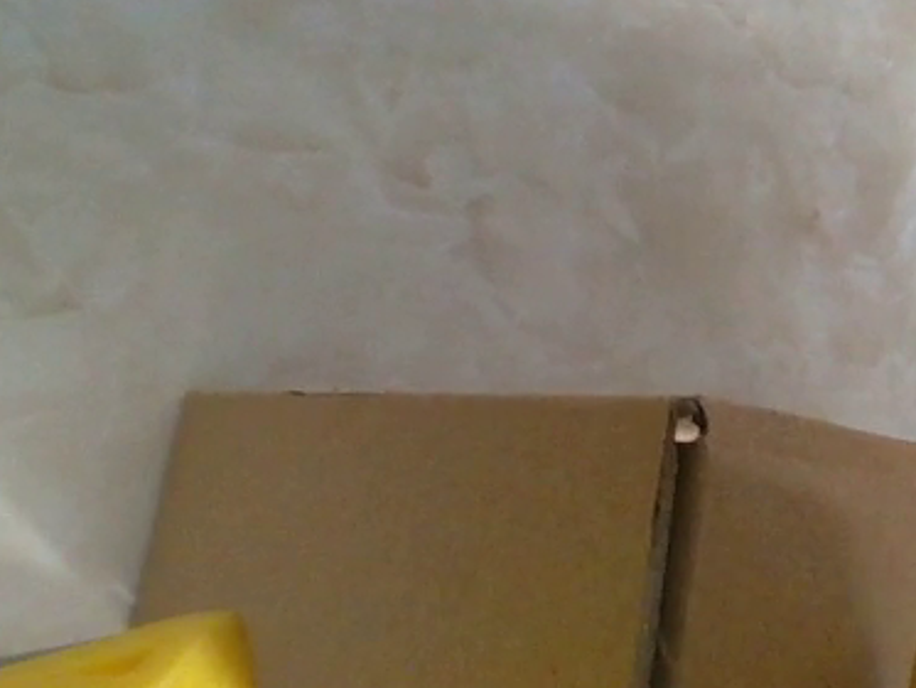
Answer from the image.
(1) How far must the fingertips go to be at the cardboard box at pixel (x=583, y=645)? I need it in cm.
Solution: Roughly 0.3 cm
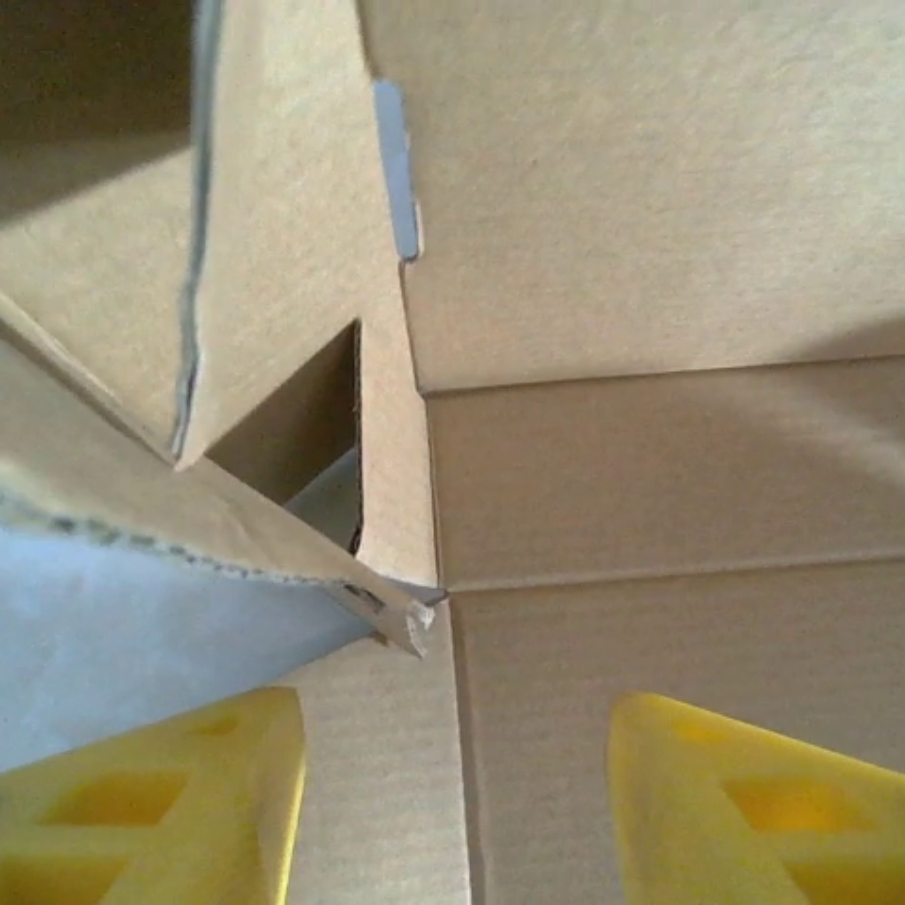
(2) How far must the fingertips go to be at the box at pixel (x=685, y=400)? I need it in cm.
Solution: Roughly 12.2 cm
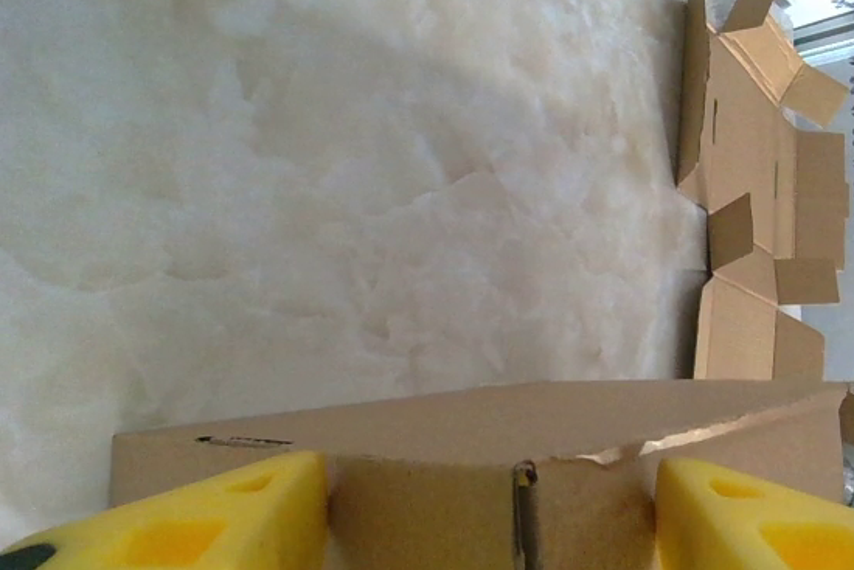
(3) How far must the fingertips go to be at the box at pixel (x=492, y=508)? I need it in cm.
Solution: Roughly 1.9 cm
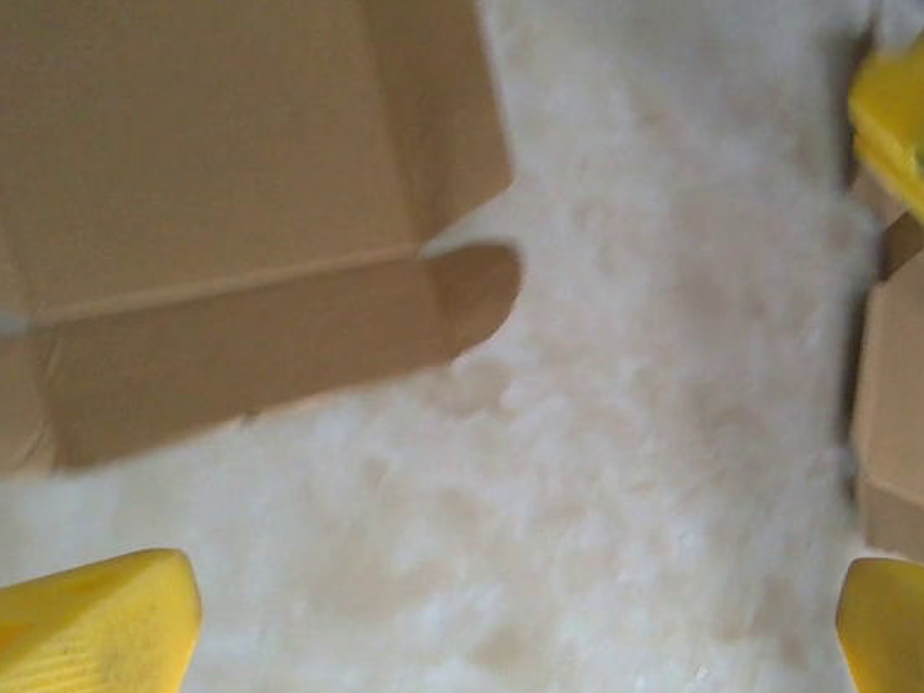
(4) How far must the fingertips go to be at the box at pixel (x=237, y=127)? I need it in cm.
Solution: Roughly 22.0 cm
